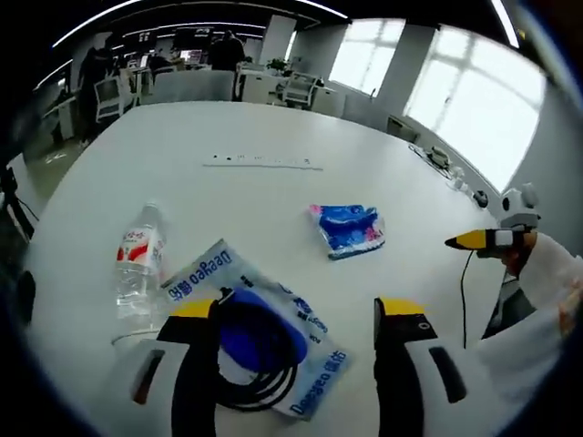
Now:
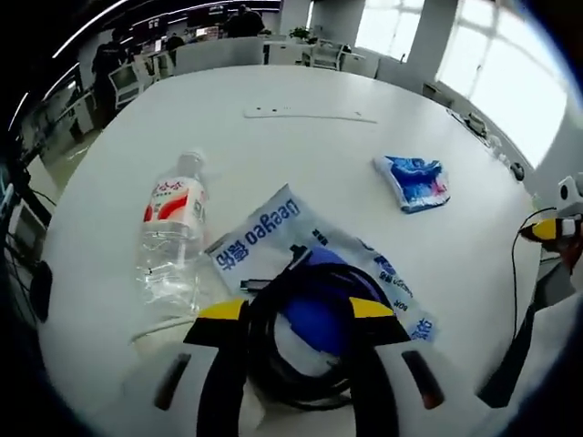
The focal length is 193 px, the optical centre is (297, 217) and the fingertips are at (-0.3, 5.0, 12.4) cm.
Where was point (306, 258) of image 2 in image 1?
[231, 297]
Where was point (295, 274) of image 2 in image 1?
[222, 308]
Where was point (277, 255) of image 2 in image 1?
[214, 292]
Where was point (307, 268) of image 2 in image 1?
[230, 304]
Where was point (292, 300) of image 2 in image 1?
[222, 327]
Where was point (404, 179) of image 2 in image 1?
[333, 229]
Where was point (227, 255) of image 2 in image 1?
[176, 290]
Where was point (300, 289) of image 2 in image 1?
[225, 319]
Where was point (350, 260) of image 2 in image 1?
[269, 300]
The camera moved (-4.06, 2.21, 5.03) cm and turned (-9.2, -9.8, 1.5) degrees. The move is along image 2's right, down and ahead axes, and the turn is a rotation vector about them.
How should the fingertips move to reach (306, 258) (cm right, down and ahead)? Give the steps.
Same point in image 1: (231, 297)
Lens distortion: too large to triangulate
Estimated depth ≈ 14.8 cm
Right of the camera = (x - centre x) × depth / focal length = (306 - 297) × 14.8 / 193 = 0.7 cm
Down from the camera = (y - centre y) × depth / focal length = (258 - 217) × 14.8 / 193 = 3.1 cm
From the fingertips = (right, down, depth) - fingertips = (0.7, 3.1, 14.8) - (-0.3, 5.0, 12.4) = (1.0, -1.9, 2.4) cm
Between the fingers? no
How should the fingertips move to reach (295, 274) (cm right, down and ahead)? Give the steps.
Same point in image 1: (222, 308)
Lens distortion: too large to triangulate
Estimated depth ≈ 13.4 cm
Right of the camera = (x - centre x) × depth / focal length = (295 - 297) × 13.4 / 193 = -0.1 cm
Down from the camera = (y - centre y) × depth / focal length = (274 - 217) × 13.4 / 193 = 4.0 cm
From the fingertips = (right, down, depth) - fingertips = (-0.1, 4.0, 13.4) - (-0.3, 5.0, 12.4) = (0.2, -1.0, 1.0) cm
Between the fingers? maybe
